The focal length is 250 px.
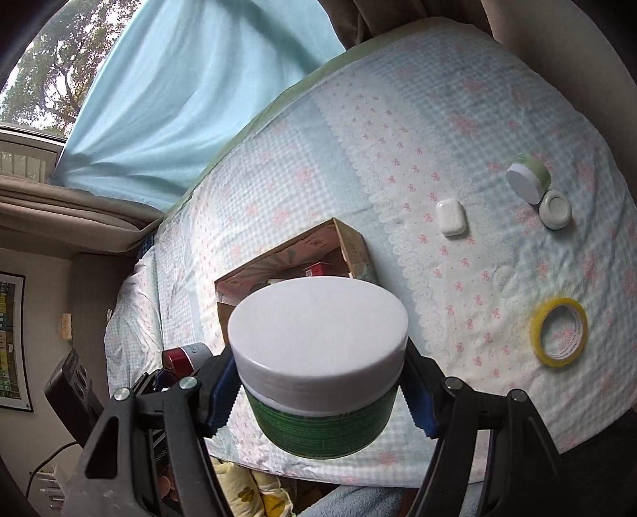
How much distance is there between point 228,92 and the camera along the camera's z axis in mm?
684

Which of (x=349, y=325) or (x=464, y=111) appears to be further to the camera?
(x=464, y=111)

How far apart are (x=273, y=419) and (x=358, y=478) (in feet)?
1.46

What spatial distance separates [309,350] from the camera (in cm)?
7.3

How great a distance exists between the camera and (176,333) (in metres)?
0.76

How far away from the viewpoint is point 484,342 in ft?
0.92

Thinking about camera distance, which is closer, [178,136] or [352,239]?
[352,239]

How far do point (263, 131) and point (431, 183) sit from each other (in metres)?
0.49

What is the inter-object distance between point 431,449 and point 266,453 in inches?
15.57

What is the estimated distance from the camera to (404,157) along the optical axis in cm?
37.7

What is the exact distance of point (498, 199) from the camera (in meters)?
0.28

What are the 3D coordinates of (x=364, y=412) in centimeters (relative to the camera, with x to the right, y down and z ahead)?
(1.6, 4.8, 7.2)

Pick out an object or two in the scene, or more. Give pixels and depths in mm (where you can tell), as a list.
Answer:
- checked bedspread [438, 100]: 339 mm
- small white cap [555, 209]
- white lid [319, 338]: 78 mm
- white earbud case [451, 218]: 316 mm
- yellow tape roll [559, 332]

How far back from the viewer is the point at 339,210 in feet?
1.45

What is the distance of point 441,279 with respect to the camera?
1.091ft

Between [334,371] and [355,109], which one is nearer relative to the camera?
[334,371]

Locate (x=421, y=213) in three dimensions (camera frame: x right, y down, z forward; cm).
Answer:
(16.2, -9.1, 35.8)

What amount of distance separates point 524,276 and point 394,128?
0.34m
